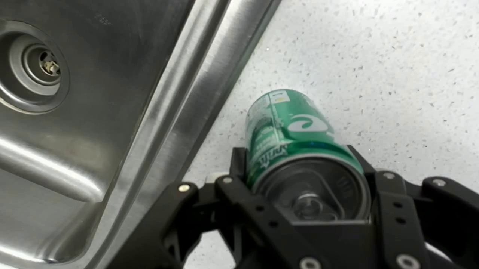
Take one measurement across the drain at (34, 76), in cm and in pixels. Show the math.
Actual size ~ 10.5 cm
Edges: (34, 27), (34, 112)
Apparent size = 112 - 27 = 85 px
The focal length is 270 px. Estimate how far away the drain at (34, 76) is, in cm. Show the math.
Distance from the camera = focal length * actual size / apparent size = 270 * 10.5 / 85 = 33.4 cm
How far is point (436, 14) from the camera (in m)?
0.20
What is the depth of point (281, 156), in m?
0.13
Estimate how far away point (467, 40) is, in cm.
20.0
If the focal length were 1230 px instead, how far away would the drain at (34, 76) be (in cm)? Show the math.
Distance from the camera = focal length * actual size / apparent size = 1230 * 10.5 / 85 = 151.9 cm
